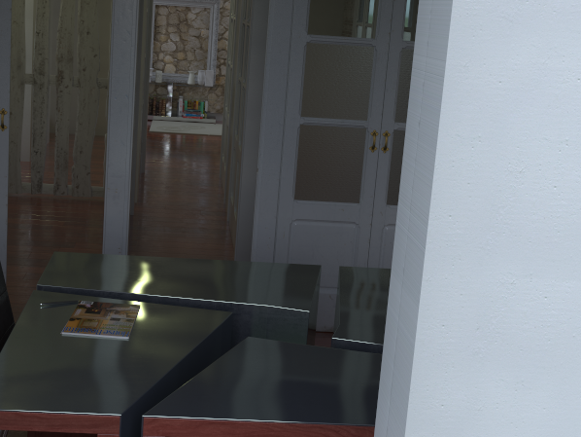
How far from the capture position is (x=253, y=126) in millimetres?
5708

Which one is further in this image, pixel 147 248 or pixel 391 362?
pixel 147 248

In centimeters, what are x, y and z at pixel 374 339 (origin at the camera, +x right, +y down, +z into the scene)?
(28, 41, 300)

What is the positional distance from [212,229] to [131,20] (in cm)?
271

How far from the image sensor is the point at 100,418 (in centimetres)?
229

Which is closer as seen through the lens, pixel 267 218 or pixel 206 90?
pixel 267 218

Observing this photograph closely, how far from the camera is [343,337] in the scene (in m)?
2.99

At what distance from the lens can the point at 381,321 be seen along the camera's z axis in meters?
3.17

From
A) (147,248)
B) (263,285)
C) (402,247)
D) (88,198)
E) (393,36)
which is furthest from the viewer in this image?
(88,198)

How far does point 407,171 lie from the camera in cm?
163

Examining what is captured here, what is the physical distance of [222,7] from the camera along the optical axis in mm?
12494

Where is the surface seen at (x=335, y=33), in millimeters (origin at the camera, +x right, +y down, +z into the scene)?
(235, -961, 4458)

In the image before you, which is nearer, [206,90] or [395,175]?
[395,175]

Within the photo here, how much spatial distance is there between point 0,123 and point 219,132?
7.33 m

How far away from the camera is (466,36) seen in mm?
1622

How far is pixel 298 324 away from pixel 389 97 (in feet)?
5.75

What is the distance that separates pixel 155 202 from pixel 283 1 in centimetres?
344

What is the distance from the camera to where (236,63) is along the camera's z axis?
7035mm

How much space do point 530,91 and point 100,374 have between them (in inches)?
59.0

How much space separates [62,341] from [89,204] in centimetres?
460

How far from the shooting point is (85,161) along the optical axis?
7297 mm

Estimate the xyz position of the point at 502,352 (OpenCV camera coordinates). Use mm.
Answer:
(423, 267, 1789)

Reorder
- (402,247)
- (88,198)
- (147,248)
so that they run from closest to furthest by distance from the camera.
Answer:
(402,247) → (147,248) → (88,198)
